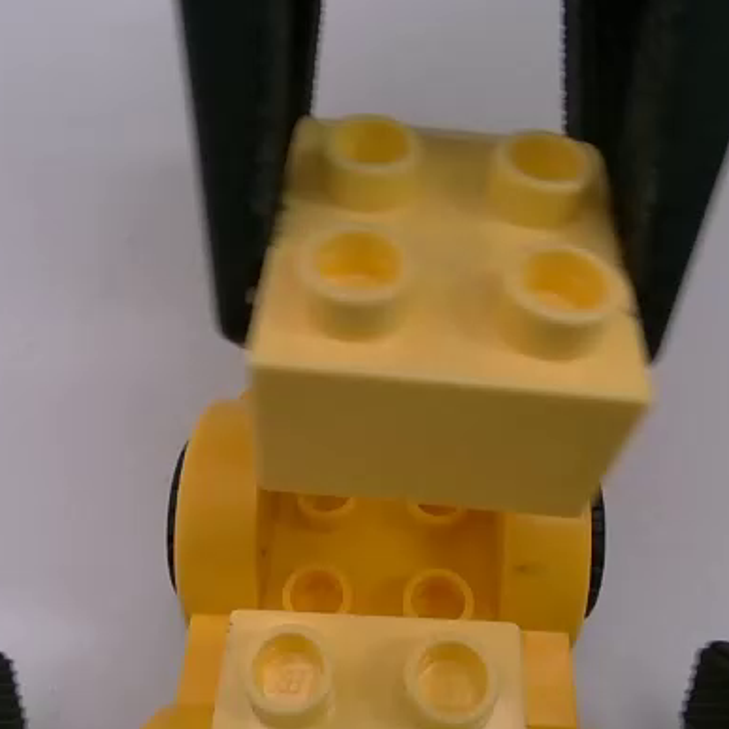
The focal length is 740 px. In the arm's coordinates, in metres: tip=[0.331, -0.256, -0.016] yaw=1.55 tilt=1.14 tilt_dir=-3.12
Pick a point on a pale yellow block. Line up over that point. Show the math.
Pale yellow block: pixel (368, 718)
Spot straight below the gripper: (355, 688)
Offset right in the image ≈ 0.003 m
Offset up in the image ≈ -0.009 m
Image right, in the arm's axes = (cos(yaw), sin(yaw)) = (cos(1.55), sin(1.55)) = (0.021, 1.000)
Image up, in the arm's axes = (-sin(yaw), cos(yaw)) = (-1.000, 0.021)
Move = offset right × image right + offset up × image up = 0.003 × (0.021, 1.000) + (-0.009) × (-1.000, 0.021) = (0.009, 0.003) m
Target = tip + move = (0.331, -0.256) + (0.009, 0.003) = (0.340, -0.253) m
Length of the move = √(0.009² + 0.003²) = 0.009 m
Lined up to begin with (within 0.02 m)? 0.009 < 0.02, so yes
